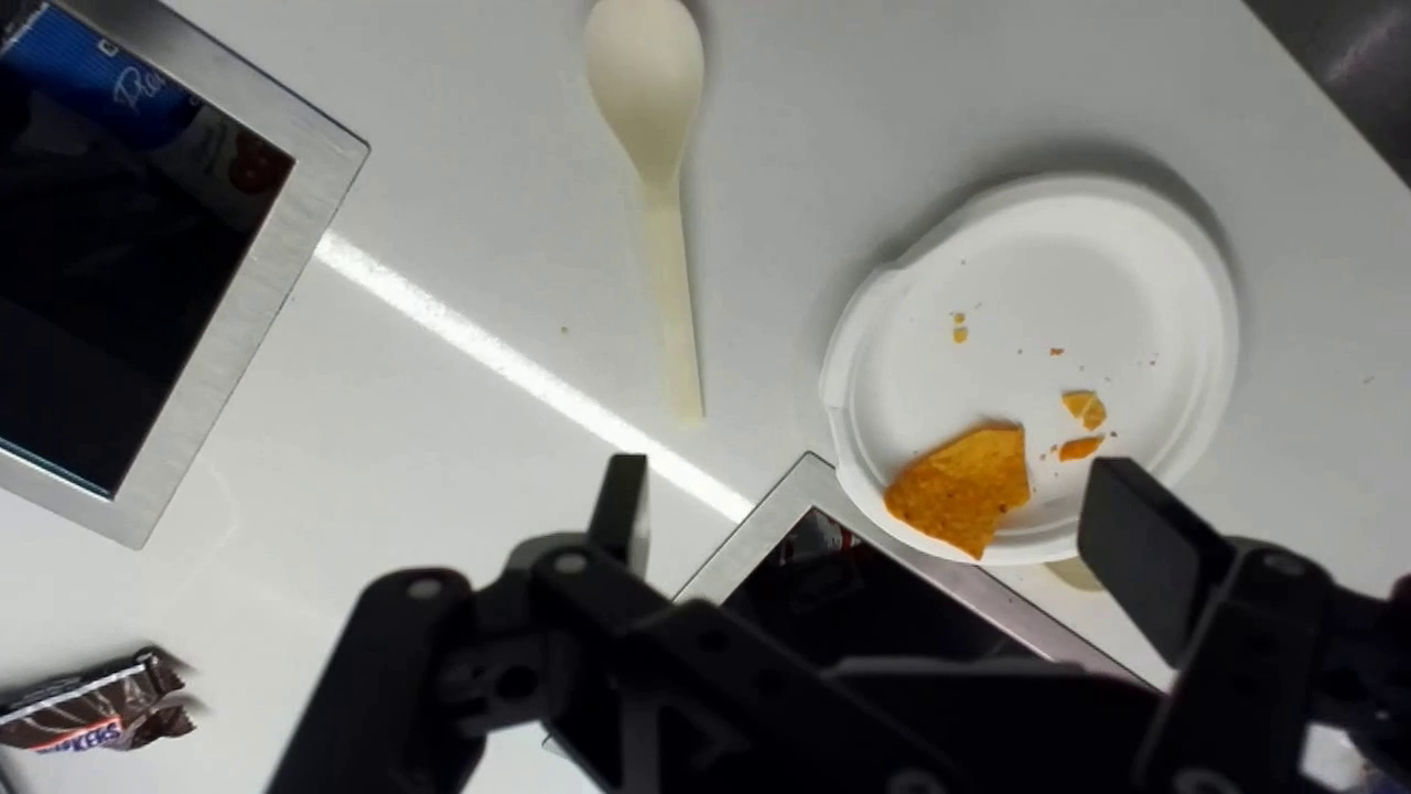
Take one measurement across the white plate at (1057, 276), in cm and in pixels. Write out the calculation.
Real size ≈ 15.2 cm
Opposite edges: (853, 501), (1212, 240)
Size in pixels = √((1212 − 853)² + (501 − 240)²) = 444 px
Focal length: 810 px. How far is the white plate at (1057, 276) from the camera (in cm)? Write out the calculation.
Distance = focal length × real size / size in pixels = 810 × 15.2 / 444 = 27.7 cm
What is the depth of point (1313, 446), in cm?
32.0
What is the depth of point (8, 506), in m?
0.299
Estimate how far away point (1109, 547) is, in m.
0.151
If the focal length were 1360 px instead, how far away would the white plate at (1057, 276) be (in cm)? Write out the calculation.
Distance = focal length × real size / size in pixels = 1360 × 15.2 / 444 = 46.6 cm
